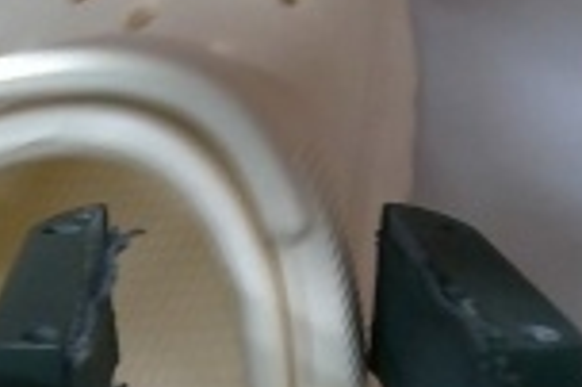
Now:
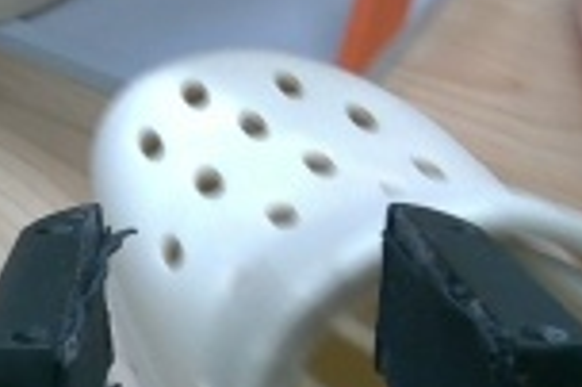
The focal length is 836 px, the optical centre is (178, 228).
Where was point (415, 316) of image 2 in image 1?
on the gripper
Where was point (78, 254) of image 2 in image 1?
on the gripper
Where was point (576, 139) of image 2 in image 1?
out of view
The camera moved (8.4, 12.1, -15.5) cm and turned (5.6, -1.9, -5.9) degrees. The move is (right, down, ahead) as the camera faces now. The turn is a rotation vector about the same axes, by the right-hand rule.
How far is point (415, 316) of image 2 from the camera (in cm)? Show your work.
In image 1: it moves with the camera, so can't triangulate
Depth by eye ≈ 9.1 cm
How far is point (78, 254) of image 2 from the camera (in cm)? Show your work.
In image 1: it moves with the camera, so can't triangulate
Depth by eye ≈ 9.2 cm
